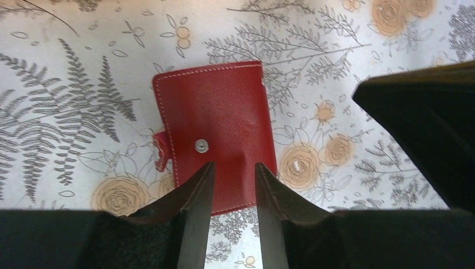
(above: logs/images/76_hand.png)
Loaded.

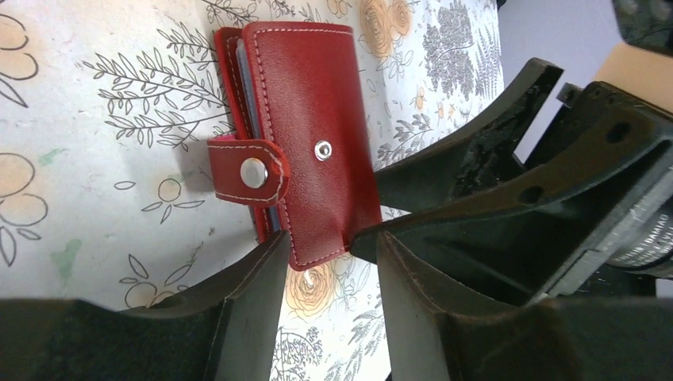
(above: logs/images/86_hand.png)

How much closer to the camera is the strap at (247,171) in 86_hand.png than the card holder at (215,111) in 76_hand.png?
53 mm
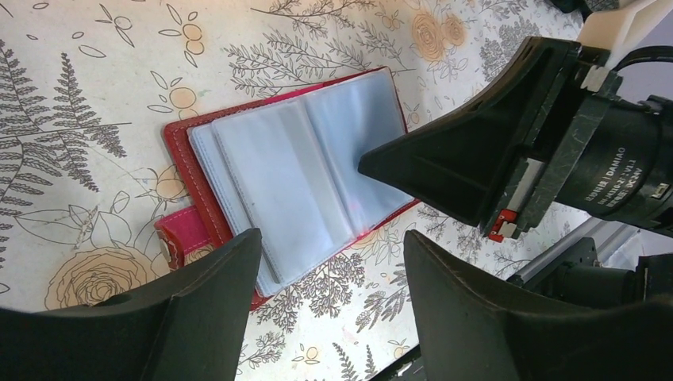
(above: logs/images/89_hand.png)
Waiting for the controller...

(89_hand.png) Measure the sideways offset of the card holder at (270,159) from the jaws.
35 mm left
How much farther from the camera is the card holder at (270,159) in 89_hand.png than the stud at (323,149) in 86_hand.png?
37 mm
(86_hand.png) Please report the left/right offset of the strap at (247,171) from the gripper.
28 mm left
